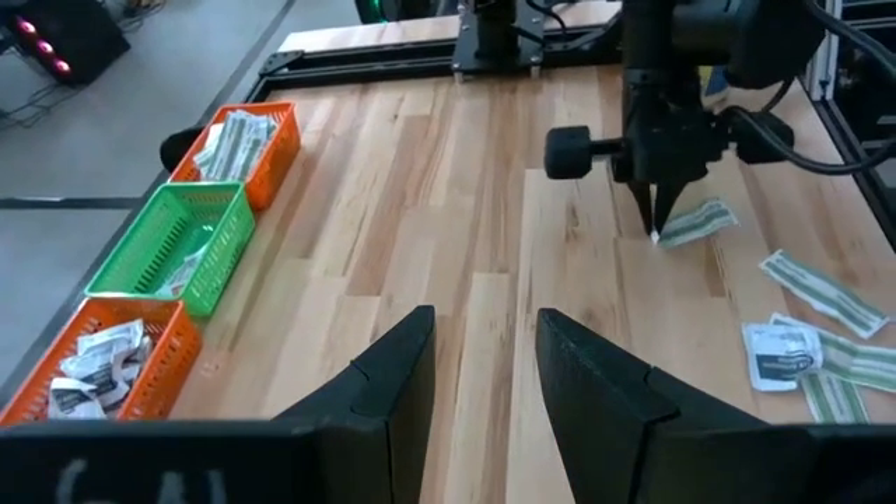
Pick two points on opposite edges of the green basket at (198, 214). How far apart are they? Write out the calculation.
Actual size ≈ 12.1 cm
Edge pixels: (134, 224), (231, 273)
Size in pixels = √((231 − 134)² + (273 − 224)²) = 109 px
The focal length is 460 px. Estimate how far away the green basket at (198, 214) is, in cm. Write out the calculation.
Depth = focal length × actual size ÷ size in pixels = 460 × 12.1 ÷ 109 = 51.1 cm
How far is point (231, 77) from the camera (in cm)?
257.0
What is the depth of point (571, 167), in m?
0.405
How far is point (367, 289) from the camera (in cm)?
44.9
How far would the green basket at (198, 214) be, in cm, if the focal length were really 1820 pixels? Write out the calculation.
Depth = focal length × actual size ÷ size in pixels = 1820 × 12.1 ÷ 109 = 202.0 cm
